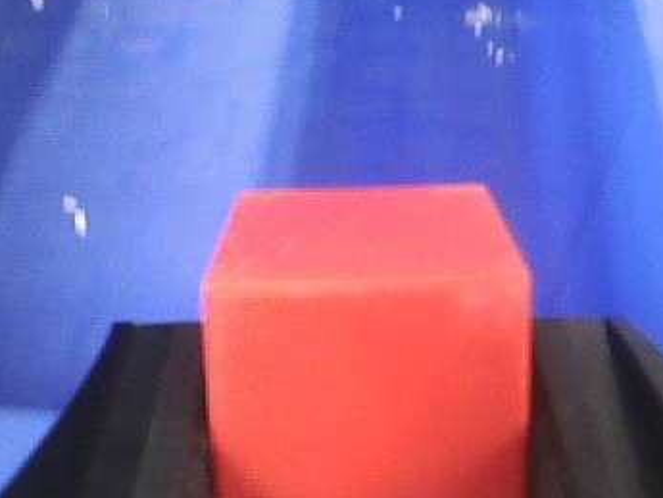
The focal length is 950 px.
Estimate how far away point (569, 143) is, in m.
0.38
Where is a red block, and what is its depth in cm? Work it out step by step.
Location: (368, 372)
Endpoints: (207, 382), (531, 373)
Apparent size = sqrt((531 - 207)^2 + (382 - 373)^2) = 324 px
Real size ≈ 3.4 cm
Depth = focal length * real size / apparent size = 950 * 3.4 / 324 = 10.0 cm
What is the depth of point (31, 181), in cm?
44.3
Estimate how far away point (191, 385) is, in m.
0.10
